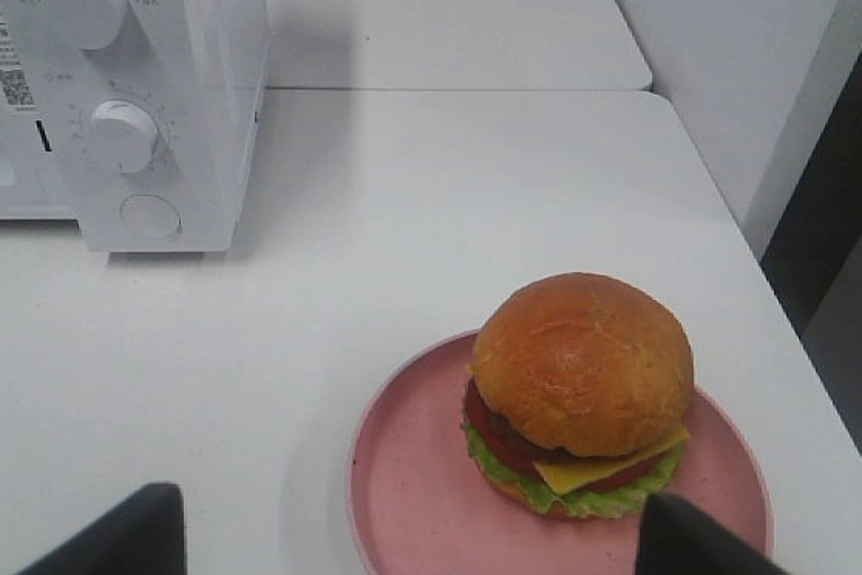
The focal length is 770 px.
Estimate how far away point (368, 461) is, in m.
0.395
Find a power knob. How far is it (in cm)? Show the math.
Location: (121, 136)
Opposite edges: (108, 167), (136, 105)
Size in the image = √((136 − 108)² + (167 − 105)²) = 68 px
True size ≈ 3.8 cm
Depth = focal length × true size ÷ size in the image = 770 × 3.8 ÷ 68 = 43.0 cm
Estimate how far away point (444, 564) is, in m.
0.364
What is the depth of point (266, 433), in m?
0.420
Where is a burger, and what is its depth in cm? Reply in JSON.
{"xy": [578, 393], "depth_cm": 33.7}
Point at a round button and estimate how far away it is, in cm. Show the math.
Location: (149, 215)
Opposite edges: (121, 217), (179, 217)
Size in the image = 179 − 121 = 58 px
True size ≈ 3.5 cm
Depth = focal length × true size ÷ size in the image = 770 × 3.5 ÷ 58 = 46.5 cm
